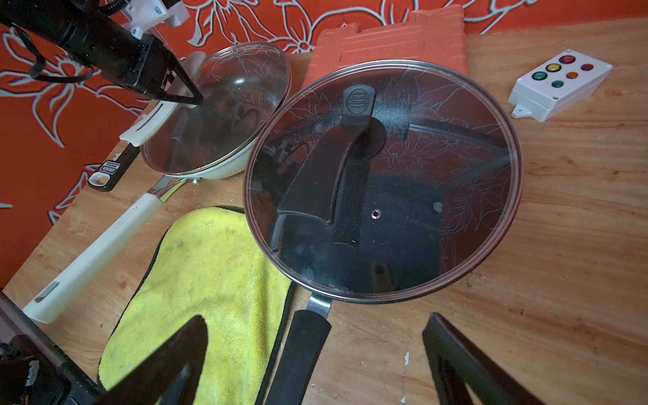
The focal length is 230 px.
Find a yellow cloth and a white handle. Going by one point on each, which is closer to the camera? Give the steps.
Yellow cloth: pixel (212, 276), depth ~ 35.6 cm
White handle: pixel (50, 302), depth ~ 25.0 cm
Depths: 25.0 < 35.6
Closer: white handle
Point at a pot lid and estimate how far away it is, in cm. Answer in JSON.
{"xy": [241, 80], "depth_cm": 50.5}
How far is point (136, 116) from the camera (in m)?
0.729
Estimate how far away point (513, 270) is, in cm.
24.9
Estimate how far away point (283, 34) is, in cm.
58.8
